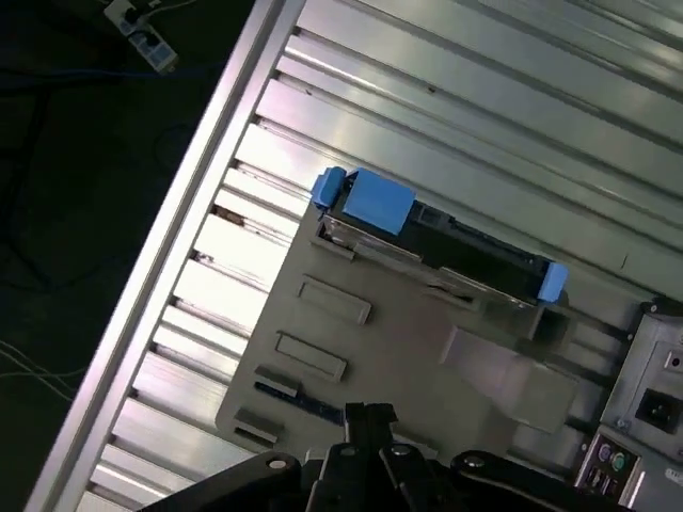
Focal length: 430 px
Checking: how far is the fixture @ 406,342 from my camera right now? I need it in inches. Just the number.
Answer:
12.8
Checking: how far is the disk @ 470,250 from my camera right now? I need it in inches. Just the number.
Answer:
7.2
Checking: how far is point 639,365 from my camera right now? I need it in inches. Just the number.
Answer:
12.7
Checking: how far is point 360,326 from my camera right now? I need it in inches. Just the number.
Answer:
12.8
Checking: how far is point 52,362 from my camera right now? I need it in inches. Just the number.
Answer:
45.7
